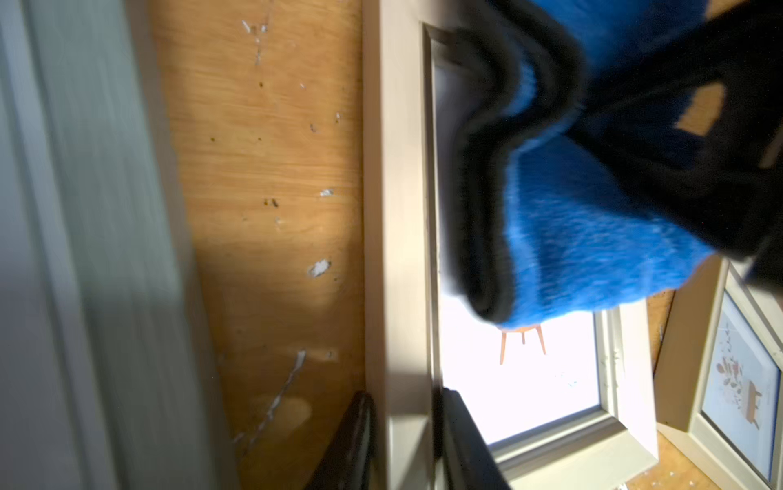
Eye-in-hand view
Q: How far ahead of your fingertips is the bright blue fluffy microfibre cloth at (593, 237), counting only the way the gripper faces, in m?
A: 0.020
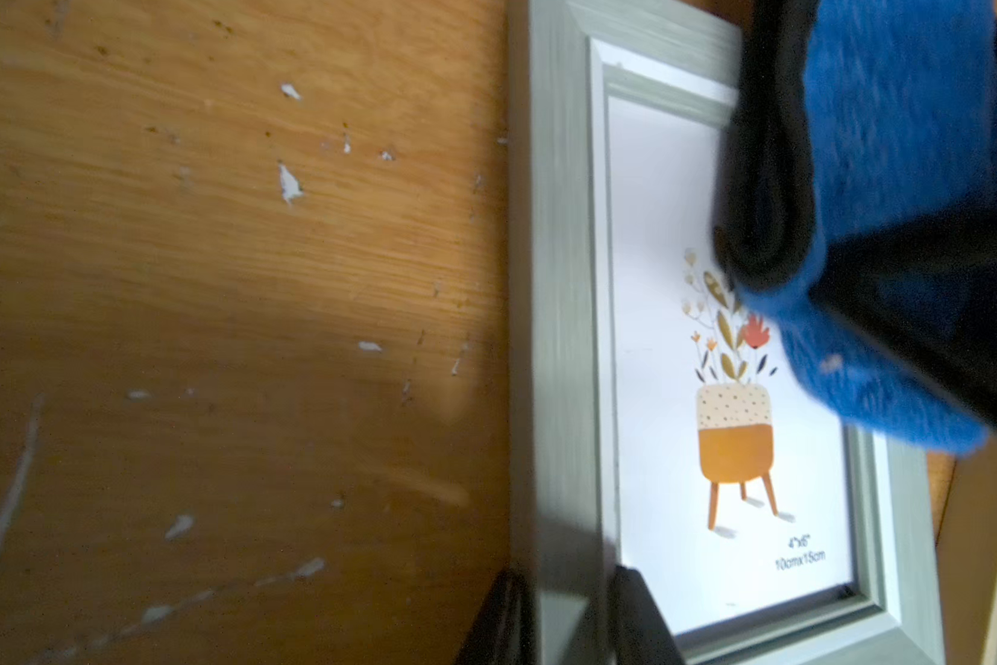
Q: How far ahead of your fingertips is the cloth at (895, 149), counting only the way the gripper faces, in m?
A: 0.056
